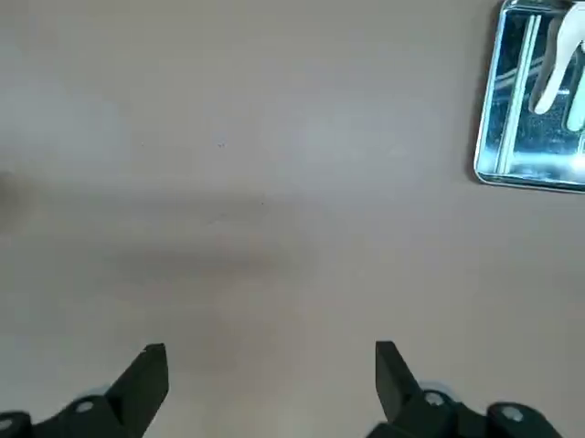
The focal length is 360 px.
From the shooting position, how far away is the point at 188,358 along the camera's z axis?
1.914 ft

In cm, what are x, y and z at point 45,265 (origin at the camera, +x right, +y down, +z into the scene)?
(-39.9, 7.2, 56.3)

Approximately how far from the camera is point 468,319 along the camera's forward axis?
0.571 metres

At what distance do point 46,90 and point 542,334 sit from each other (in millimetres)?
868

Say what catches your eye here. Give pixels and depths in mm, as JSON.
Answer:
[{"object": "tray", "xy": [530, 141], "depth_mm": 527}]

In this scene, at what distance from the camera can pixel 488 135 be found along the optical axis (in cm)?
52.7

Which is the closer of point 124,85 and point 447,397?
point 447,397

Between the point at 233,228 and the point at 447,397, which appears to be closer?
the point at 447,397

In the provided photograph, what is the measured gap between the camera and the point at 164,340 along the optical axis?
1.901 ft

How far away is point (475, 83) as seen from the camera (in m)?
0.521

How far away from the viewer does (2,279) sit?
56.6cm

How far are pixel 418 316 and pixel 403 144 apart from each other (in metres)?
0.275

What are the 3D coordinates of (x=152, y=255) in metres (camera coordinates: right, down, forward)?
(-0.225, 0.056, 0.560)

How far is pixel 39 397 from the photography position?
59.4 cm

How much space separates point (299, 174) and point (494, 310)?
385mm

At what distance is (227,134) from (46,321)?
42.8 cm

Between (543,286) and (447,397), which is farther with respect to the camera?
(543,286)

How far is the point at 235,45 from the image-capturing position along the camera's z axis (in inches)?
20.32
